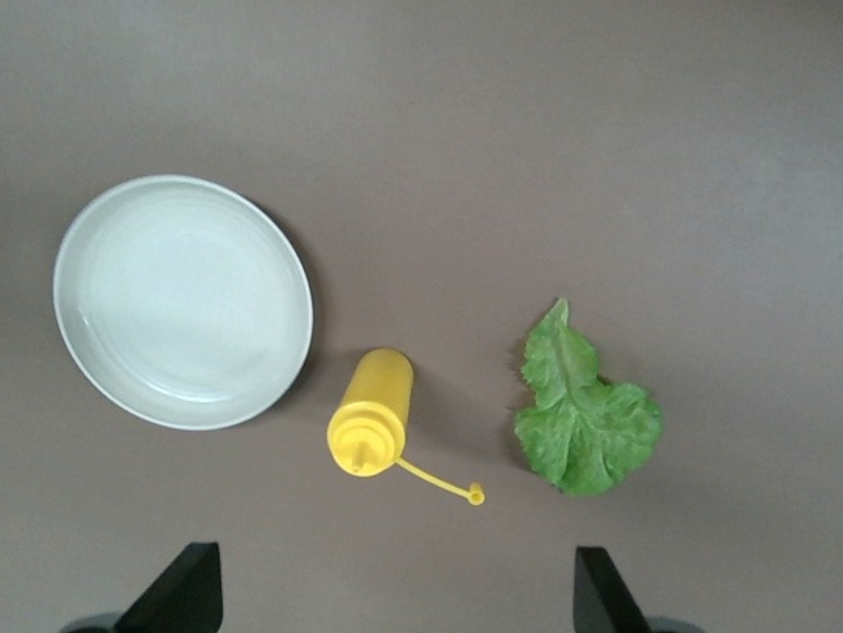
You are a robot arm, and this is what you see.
Is the cream-white plate @ [181, 290] positioned left of the gripper? Return a boolean.
True
Is the cream-white plate @ [181, 290] to the right of the leaf or to the left of it, in the image?
left
what side of the yellow squeeze bottle is the gripper on, horizontally speaking, in this image?
right
On screen, relative to the yellow squeeze bottle, is the cream-white plate @ [181, 290] up or down?
up
